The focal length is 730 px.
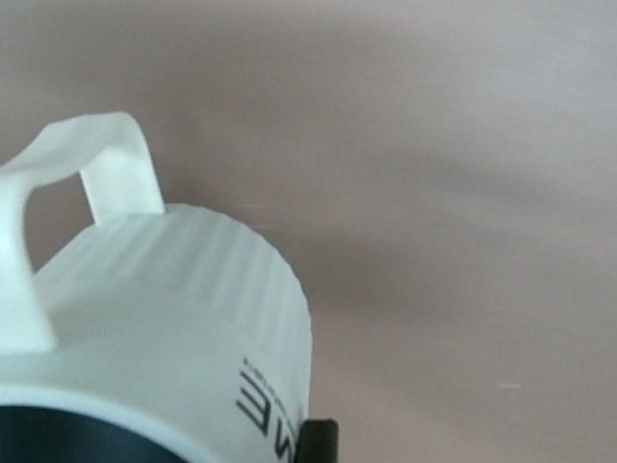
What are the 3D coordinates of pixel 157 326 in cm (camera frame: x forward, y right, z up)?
(13.4, -2.7, -1.7)

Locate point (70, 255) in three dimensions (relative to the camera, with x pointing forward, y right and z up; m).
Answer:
(0.165, -0.053, -0.005)

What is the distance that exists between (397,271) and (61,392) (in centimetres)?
18.6

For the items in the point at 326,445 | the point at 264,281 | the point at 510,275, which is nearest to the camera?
the point at 326,445

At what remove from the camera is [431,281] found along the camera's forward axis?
282 mm

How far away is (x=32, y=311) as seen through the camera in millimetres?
116

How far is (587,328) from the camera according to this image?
0.920 feet

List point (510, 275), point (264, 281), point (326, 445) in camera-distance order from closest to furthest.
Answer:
point (326, 445)
point (264, 281)
point (510, 275)

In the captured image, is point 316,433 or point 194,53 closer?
point 316,433

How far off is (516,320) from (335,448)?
0.504 feet

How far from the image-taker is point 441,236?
0.910 ft

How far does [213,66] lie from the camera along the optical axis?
270 mm

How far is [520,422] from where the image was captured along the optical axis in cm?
29.3

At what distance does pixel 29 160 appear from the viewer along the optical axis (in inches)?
5.31

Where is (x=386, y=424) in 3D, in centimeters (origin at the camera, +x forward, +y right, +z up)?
(29.9, 3.2, -7.8)

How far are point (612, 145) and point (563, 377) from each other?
9.3cm

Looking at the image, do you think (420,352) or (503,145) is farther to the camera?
(420,352)

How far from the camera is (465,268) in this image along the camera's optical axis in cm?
28.0

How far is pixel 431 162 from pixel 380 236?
0.034 metres

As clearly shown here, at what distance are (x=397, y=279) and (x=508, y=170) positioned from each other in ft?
0.195

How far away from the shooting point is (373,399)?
29.7cm

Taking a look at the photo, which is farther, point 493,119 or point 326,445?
point 493,119

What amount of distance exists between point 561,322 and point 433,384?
56 millimetres
